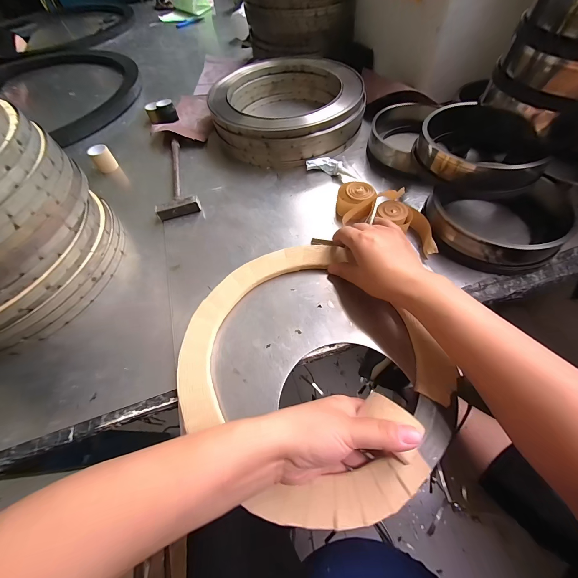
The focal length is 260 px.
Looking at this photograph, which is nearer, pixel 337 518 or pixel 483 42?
pixel 337 518

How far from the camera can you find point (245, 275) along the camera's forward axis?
1.202 ft

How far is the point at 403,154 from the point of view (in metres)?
0.47

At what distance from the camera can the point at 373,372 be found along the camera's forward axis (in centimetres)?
53.2

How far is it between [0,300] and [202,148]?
1.467 feet

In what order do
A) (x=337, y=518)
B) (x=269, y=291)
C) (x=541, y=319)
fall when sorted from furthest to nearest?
(x=541, y=319), (x=269, y=291), (x=337, y=518)

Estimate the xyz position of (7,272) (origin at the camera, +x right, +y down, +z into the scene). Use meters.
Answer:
(-0.318, -0.018, 0.292)

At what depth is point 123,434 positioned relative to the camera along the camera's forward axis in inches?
23.55

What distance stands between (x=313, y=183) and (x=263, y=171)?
113 mm

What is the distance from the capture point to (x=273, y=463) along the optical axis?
0.657ft

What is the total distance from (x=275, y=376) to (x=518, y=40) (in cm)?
52.5

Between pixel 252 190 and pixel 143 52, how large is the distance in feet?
2.91

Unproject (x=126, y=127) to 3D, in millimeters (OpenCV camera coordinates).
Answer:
(-403, -400, 642)

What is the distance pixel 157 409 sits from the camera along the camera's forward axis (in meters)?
0.30

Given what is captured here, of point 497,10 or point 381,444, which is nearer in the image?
point 381,444

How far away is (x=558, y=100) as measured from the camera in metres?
0.32

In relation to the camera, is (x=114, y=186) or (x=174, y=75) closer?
(x=114, y=186)

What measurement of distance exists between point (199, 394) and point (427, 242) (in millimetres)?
360

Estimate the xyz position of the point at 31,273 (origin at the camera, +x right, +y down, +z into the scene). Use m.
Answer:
(-0.307, -0.019, 0.309)

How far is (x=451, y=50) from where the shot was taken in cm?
52.9

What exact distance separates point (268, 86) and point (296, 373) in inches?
35.92

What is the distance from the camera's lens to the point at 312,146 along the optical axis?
492 millimetres

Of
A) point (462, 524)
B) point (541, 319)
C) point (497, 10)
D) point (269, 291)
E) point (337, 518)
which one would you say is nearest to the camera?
point (337, 518)
